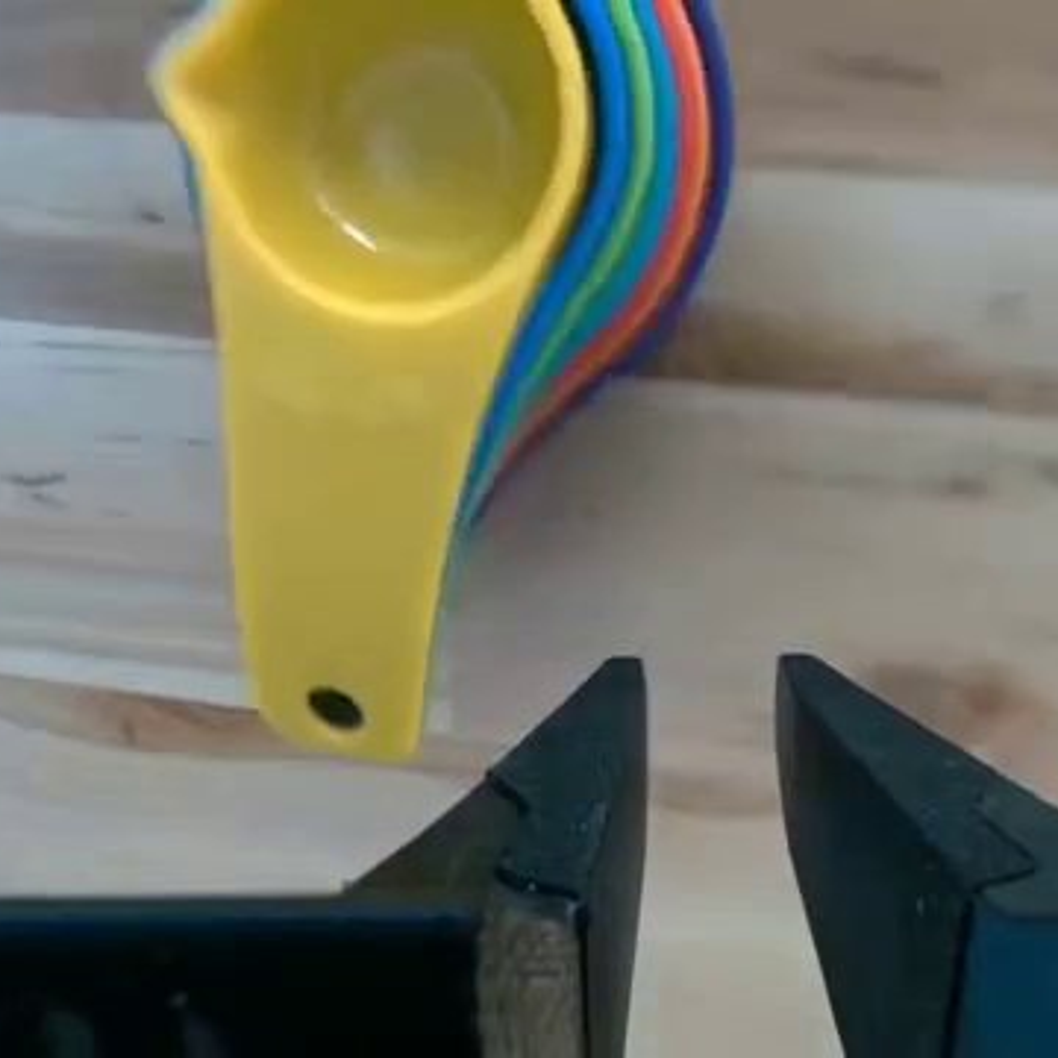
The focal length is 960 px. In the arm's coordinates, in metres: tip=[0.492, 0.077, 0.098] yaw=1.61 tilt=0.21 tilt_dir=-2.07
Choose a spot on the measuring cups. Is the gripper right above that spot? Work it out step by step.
Measuring cups: at (442, 177)
Where the gripper would land: (761, 502)
Gap right in the picture ≈ -0.045 m
Gap up in the picture ≈ 0.060 m
Picture right, in the arm's axes = (cos(yaw), sin(yaw)) = (cos(1.61), sin(1.61)) = (-0.039, 0.999)
Picture up, in the arm's axes = (-sin(yaw), cos(yaw)) = (-0.999, -0.039)
Move = gap right × picture right + gap up × picture up = -0.045 × (-0.039, 0.999) + 0.060 × (-0.999, -0.039) = (-0.058, -0.047) m
Goal = tip + move = (0.492, 0.077) + (-0.058, -0.047) = (0.434, 0.030) m
Distance to move = √((-0.058)² + (-0.047)²) = 0.075 m
Lined up (within 0.02 m)? 0.075 ≥ 0.02, so no
